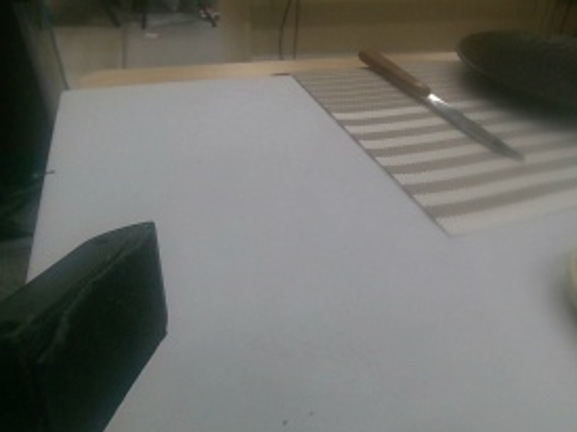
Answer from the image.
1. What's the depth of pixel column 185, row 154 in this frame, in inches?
Approximately 11.2 inches
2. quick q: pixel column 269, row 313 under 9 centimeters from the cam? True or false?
False
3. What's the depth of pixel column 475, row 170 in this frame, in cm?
Approximately 27.5 centimeters
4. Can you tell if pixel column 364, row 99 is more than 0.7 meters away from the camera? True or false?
False
